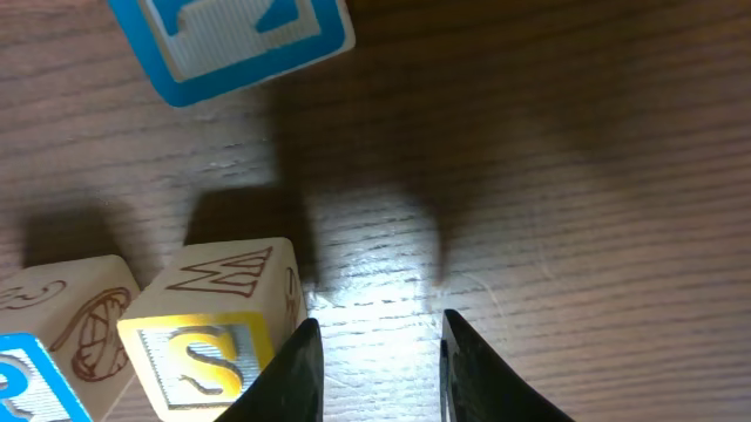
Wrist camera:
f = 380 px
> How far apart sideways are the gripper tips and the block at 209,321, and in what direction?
Left 3.2 cm.
